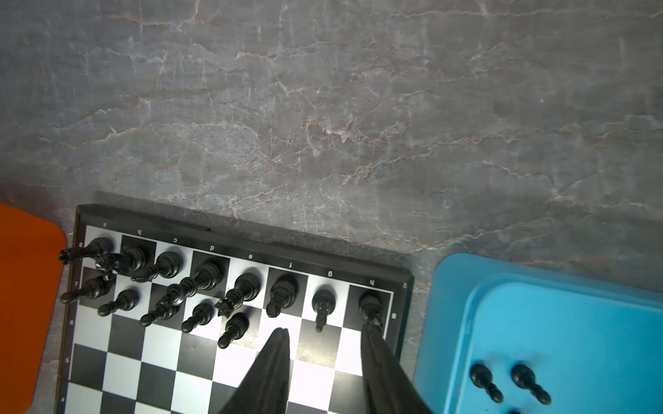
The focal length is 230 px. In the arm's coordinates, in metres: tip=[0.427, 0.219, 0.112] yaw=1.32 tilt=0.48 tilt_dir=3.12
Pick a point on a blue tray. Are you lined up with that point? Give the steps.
Blue tray: pixel (574, 323)
Spot straight below the gripper: (333, 277)
Offset right in the picture ≈ 0.179 m
Offset up in the picture ≈ -0.033 m
Picture right, in the arm's axes = (cos(yaw), sin(yaw)) = (cos(1.32), sin(1.32)) = (0.248, 0.969)
Picture up, in the arm's axes = (-sin(yaw), cos(yaw)) = (-0.969, 0.248)
Move = offset right * picture right + offset up * picture up = 0.179 * (0.248, 0.969) + (-0.033) * (-0.969, 0.248) = (0.076, 0.165) m
New position = tip + move = (0.427, 0.219) + (0.076, 0.165) = (0.503, 0.384) m
Distance to move = sqrt(0.076^2 + 0.165^2) = 0.182 m
Lined up (within 0.02 m)? 0.182 >= 0.02, so no
